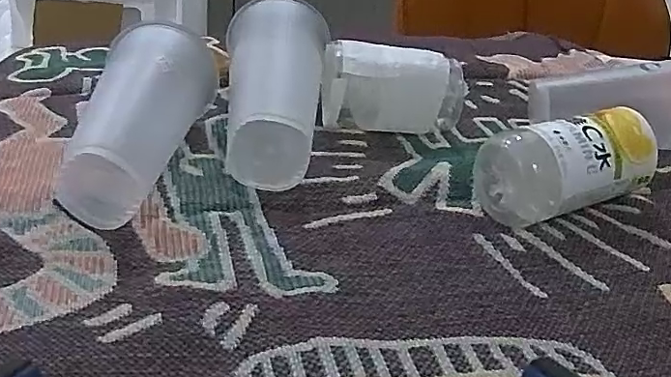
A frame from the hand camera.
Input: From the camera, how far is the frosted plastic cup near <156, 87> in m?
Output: Roughly 0.444 m.
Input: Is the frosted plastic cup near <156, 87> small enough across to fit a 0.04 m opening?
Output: nope
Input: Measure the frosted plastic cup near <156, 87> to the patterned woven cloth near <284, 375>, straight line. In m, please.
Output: approx 0.210 m
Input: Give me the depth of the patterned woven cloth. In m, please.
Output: 0.320 m or so.
